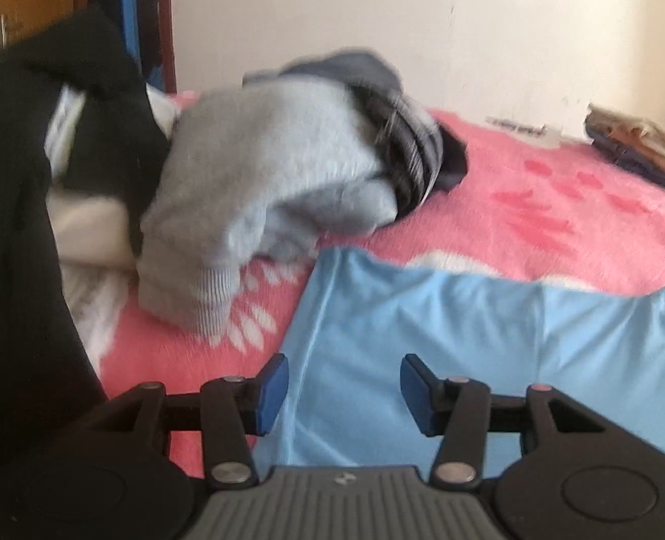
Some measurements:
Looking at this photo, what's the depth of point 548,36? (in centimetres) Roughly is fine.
The camera is 104 centimetres from point 548,36.
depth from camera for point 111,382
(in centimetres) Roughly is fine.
That's 19 centimetres.
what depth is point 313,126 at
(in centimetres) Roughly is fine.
It's roughly 21 centimetres from the lens.
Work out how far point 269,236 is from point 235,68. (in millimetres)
Looks like 1567 millimetres.
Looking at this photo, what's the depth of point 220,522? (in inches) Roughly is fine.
About 2 inches from the camera.
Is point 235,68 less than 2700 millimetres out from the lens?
Yes
